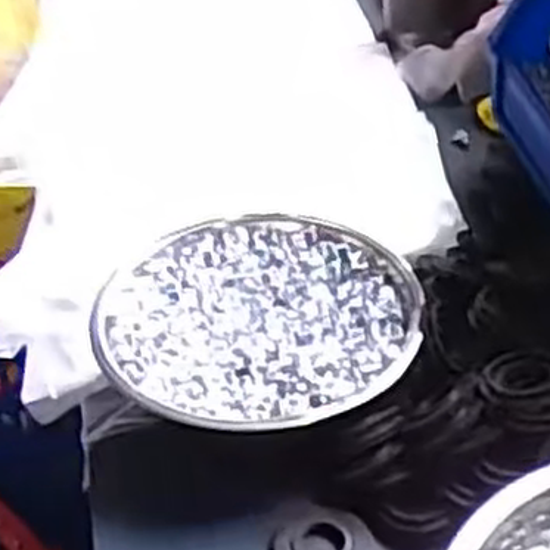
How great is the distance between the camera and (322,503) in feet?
1.718

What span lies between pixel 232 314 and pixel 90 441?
0.334 feet

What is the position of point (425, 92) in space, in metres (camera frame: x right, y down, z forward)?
(0.116, -0.141, 0.845)

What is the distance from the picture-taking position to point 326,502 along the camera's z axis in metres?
0.523

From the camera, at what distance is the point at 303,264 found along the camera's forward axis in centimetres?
60.9

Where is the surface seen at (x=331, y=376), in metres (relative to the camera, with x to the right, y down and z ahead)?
(0.027, 0.050, 0.529)

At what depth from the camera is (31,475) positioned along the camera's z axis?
106.3 cm

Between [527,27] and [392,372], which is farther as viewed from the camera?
[527,27]

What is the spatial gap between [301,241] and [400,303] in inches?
2.96

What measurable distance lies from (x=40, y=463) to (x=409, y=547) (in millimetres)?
635

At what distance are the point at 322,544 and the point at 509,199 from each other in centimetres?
28.4

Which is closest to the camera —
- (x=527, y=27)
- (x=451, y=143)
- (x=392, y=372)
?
(x=392, y=372)

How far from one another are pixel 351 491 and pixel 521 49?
356 mm

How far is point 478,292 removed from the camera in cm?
58.5

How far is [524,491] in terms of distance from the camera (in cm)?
43.2

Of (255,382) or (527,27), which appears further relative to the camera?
(527,27)

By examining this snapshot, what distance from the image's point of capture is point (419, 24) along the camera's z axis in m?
0.961

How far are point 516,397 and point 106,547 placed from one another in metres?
0.207

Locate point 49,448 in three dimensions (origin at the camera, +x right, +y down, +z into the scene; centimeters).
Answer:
(-22.2, 17.2, 105.4)

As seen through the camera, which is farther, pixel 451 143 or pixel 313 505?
pixel 451 143

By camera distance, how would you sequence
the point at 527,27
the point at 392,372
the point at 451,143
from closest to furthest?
the point at 392,372
the point at 527,27
the point at 451,143

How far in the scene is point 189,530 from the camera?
0.524 meters

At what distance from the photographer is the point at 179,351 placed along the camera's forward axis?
556mm
